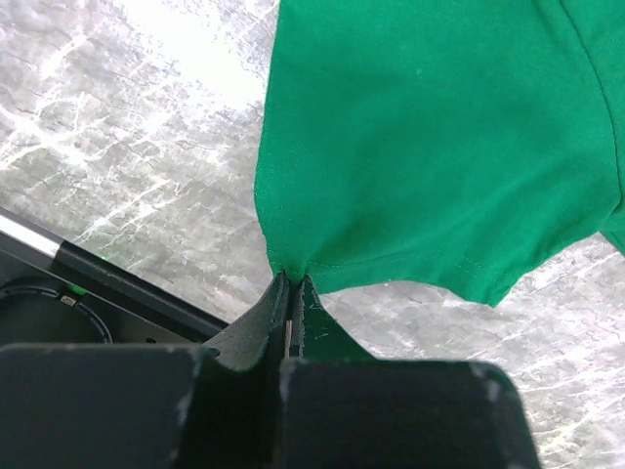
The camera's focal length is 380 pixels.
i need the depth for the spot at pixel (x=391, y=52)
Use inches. Close to 6.0 inches.
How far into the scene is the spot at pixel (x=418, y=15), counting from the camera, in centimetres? Somewhere near 14.6 centimetres.
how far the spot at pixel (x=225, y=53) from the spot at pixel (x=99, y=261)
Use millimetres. Around 134 millimetres, point to point.
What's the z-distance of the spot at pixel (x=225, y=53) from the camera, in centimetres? The spot at pixel (x=225, y=53) sits about 15.5 centimetres away.
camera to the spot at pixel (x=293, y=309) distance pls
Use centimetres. 10.7 centimetres.
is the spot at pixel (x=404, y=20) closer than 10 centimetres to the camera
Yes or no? No
